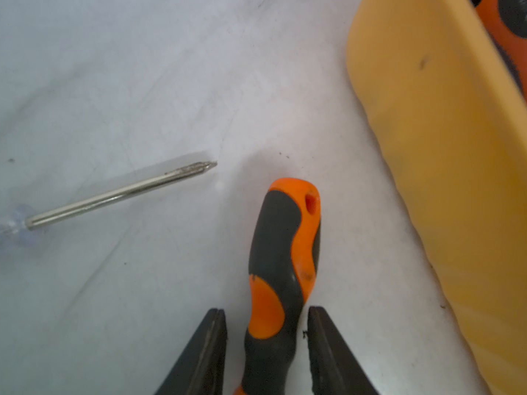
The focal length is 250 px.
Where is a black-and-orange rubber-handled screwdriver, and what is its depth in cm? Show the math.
Position in the image: (285, 290)
Edges: (249, 285), (310, 293)
Apparent size = √((310 - 249)² + (293 - 285)²) = 62 px
Real size ≈ 2.0 cm
Depth = focal length · real size / apparent size = 250 · 2.0 / 62 = 8.1 cm
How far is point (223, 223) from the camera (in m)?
0.101
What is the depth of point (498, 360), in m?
0.088
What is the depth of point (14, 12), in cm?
10.6
